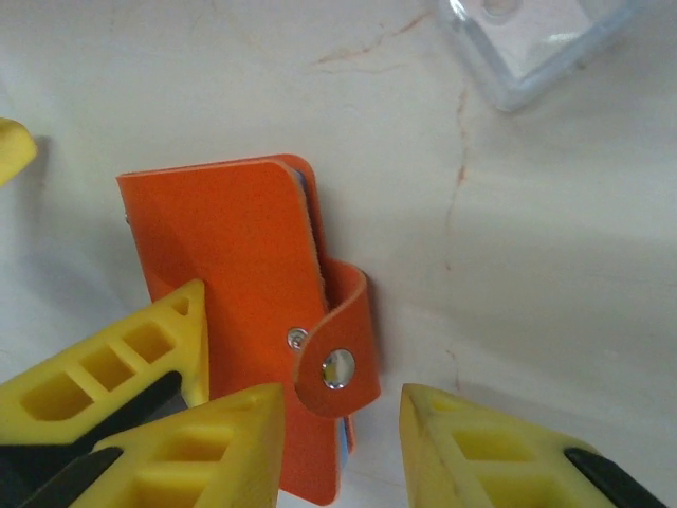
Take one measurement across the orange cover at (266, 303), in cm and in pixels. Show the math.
True size ≈ 8.9 cm
Edge pixels: (197, 166), (338, 447)
Size in pixels = √((338 - 197)² + (447 - 166)²) = 314 px
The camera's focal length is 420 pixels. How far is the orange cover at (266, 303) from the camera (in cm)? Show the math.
Distance = focal length × true size / size in pixels = 420 × 8.9 / 314 = 11.9 cm
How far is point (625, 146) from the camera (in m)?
0.079
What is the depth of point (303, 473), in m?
0.131
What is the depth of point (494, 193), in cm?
9.3
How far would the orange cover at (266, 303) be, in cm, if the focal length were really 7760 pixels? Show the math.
Distance = focal length × true size / size in pixels = 7760 × 8.9 / 314 = 219.9 cm
